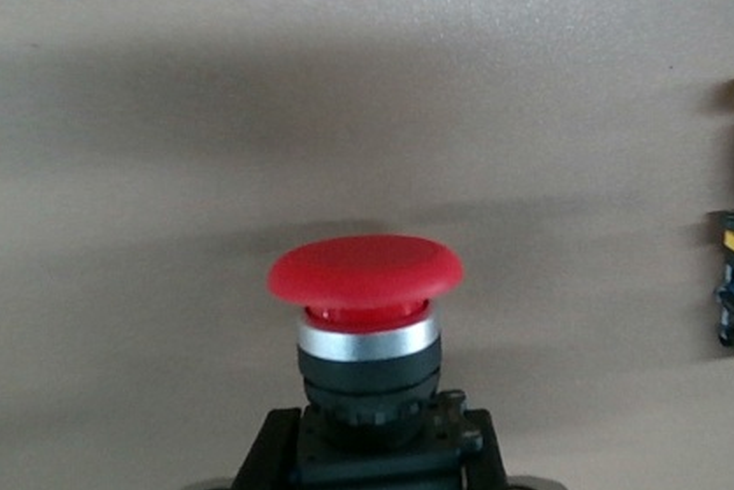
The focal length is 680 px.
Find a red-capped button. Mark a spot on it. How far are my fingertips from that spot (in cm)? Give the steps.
Where the fingertips would meet: pixel (378, 445), depth: about 16.4 cm
Red-capped button: pixel (362, 283), depth: about 12.7 cm
Forward = object depth - fingertip depth = 12.7 - 16.4 = -3.7 cm
Right of the fingertips: about -0.1 cm
Down from the fingertips: about -4.4 cm
Total distance = sqrt(forward^2 + right^2 + down^2) = sqrt((-3.7)^2 + (-0.1)^2 + (-4.4)^2) = 5.7 cm
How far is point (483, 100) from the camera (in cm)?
16.7
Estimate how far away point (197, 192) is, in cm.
16.8
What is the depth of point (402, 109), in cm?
16.6
